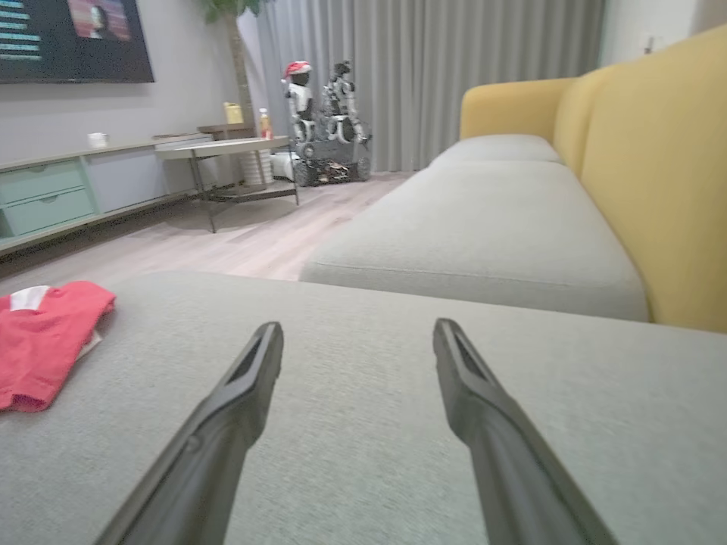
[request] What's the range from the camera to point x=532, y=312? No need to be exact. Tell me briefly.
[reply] Around 38 cm.
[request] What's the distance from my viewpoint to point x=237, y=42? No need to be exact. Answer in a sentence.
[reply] Point x=237, y=42 sits about 327 cm away.
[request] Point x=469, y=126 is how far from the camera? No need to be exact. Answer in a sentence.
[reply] I'd estimate 278 cm.
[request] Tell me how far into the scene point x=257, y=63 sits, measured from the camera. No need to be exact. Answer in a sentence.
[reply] The camera is 370 cm from point x=257, y=63.
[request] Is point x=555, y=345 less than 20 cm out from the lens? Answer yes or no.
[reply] No.
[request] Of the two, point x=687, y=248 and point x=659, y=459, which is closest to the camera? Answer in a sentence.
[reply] Pretty sure it's point x=659, y=459.
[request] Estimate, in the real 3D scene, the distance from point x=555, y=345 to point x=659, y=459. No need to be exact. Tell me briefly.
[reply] ~12 cm
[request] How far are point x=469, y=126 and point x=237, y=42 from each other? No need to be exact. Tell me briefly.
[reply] Close to 210 cm.
